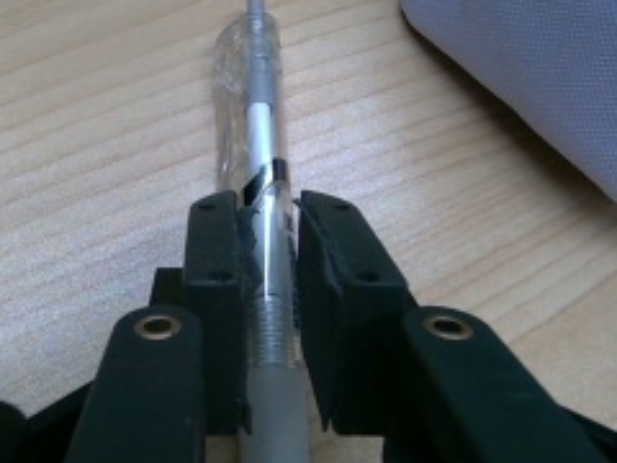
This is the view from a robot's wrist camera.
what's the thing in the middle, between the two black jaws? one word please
pen

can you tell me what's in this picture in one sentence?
a clear pen lies between two black gripper jaws over a light wood-grain surface, with some greyish-blue fabric in the top right corner.

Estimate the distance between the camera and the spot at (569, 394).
about 11.9cm

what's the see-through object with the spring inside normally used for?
writing

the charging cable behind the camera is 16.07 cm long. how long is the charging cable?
16.07 cm

